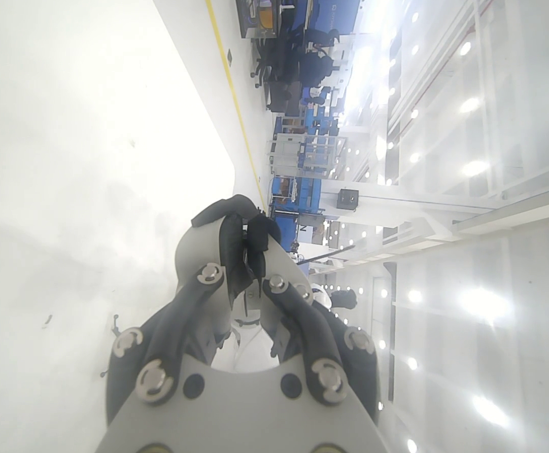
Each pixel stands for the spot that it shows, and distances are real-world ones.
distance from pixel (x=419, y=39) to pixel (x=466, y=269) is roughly 7.05 meters
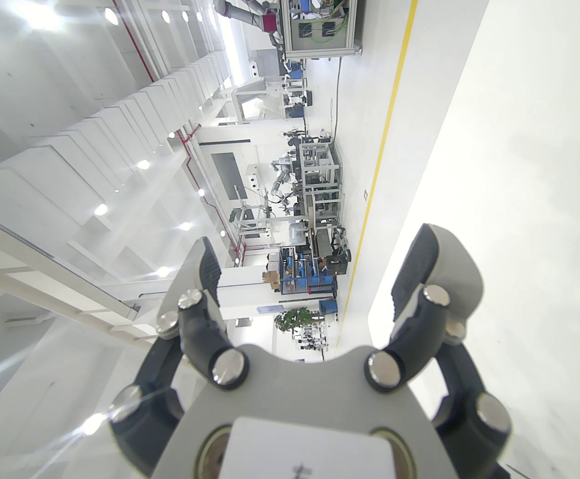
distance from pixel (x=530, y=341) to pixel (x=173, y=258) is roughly 7.83 meters
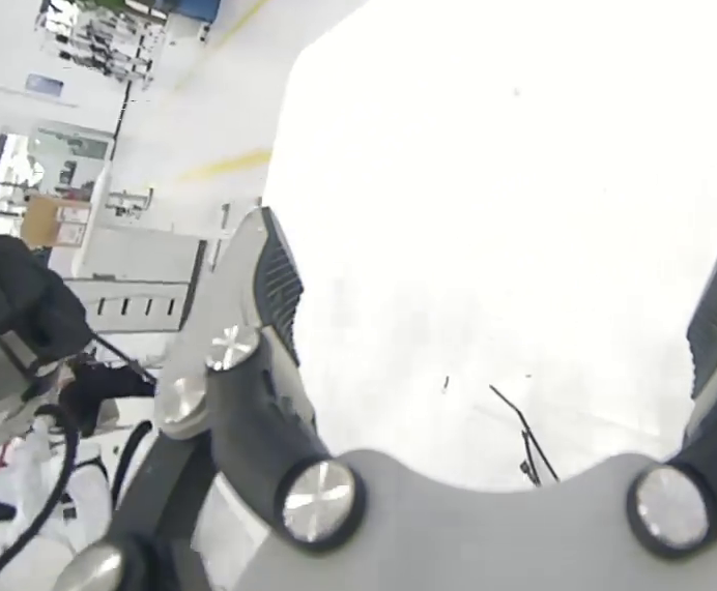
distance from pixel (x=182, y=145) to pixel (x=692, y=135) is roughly 5.63 meters
